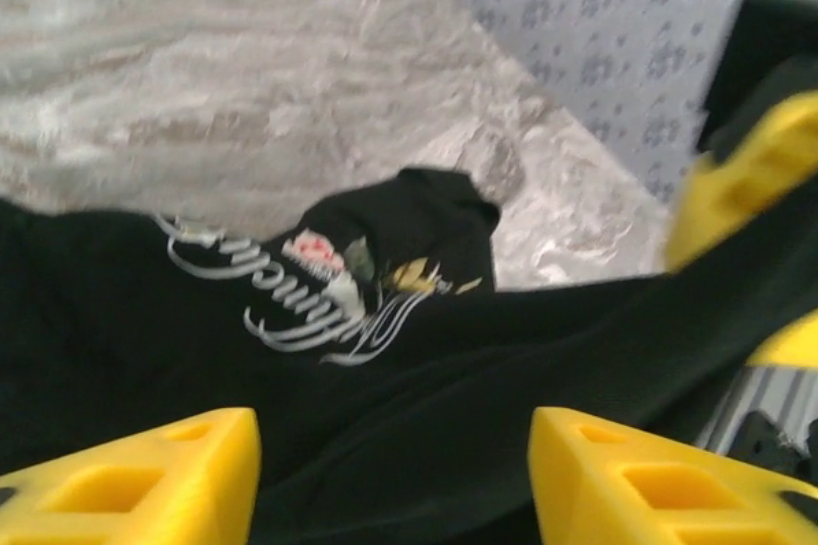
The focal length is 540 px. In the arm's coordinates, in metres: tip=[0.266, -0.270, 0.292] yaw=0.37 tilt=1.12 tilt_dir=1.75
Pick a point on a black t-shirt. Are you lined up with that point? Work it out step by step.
Black t-shirt: at (43, 362)
Spot straight below the gripper: below the picture
Gap right in the picture ≈ -0.113 m
Gap up in the picture ≈ 0.088 m
Picture right, in the arm's axes = (cos(yaw), sin(yaw)) = (cos(0.37), sin(0.37)) = (0.932, 0.362)
Picture up, in the arm's axes = (-sin(yaw), cos(yaw)) = (-0.362, 0.932)
Move = gap right · picture right + gap up · picture up = -0.113 · (0.932, 0.362) + 0.088 · (-0.362, 0.932) = (-0.137, 0.041) m
New position = tip + move = (0.266, -0.270) + (-0.137, 0.041) = (0.129, -0.229) m
Distance to move = √((-0.137)² + 0.041²) = 0.143 m
Lined up (within 0.02 m)? 0.143 ≥ 0.02, so no
